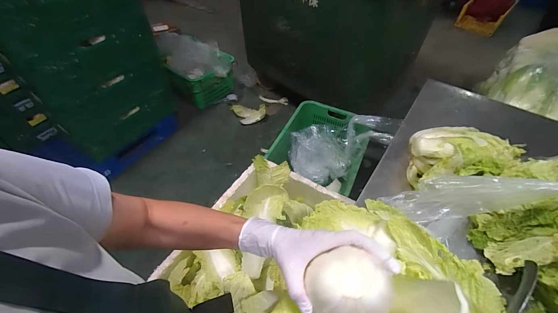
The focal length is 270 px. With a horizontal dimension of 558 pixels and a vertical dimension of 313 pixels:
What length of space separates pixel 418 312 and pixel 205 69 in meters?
1.856

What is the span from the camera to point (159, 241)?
389 millimetres

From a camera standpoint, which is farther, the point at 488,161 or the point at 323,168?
the point at 323,168

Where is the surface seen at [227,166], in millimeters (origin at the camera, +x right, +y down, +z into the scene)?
(-315, 61, 1652)

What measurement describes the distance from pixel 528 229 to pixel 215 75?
1.765 m

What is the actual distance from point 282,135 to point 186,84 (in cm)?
78.0

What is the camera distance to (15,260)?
7.09 inches

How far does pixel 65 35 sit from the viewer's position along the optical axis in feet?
3.610

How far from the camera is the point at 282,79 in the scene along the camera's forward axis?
1926mm

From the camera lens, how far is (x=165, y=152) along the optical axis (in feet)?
5.587

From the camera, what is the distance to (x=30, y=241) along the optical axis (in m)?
0.196

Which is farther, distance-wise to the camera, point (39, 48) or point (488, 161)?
point (39, 48)

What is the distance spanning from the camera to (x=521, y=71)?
108.1cm

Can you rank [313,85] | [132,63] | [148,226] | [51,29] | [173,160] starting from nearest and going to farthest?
[148,226] < [51,29] < [132,63] < [173,160] < [313,85]

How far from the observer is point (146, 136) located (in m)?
1.666

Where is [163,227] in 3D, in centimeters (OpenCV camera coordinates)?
(-16.4, 10.0, 37.8)

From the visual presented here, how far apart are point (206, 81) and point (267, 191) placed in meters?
1.271

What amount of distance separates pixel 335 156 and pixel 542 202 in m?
0.933

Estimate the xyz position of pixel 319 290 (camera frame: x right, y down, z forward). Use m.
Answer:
(0.044, 0.147, 0.293)

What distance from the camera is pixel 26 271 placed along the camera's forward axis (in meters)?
0.182

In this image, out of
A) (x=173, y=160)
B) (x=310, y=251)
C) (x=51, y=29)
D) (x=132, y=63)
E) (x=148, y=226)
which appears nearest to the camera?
(x=310, y=251)

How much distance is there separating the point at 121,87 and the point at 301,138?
983 millimetres

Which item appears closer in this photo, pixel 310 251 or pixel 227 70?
pixel 310 251
